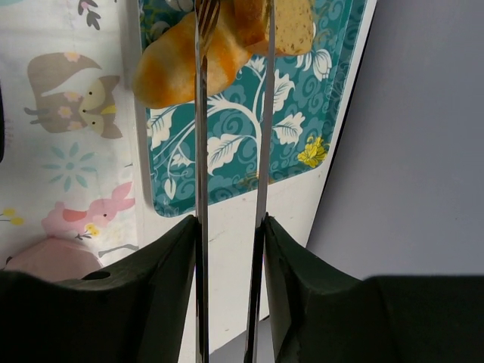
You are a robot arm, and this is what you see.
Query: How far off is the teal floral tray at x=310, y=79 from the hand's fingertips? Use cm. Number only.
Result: 26.2
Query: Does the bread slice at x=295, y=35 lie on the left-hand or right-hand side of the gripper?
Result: right
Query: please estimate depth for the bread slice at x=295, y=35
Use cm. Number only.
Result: 24.2
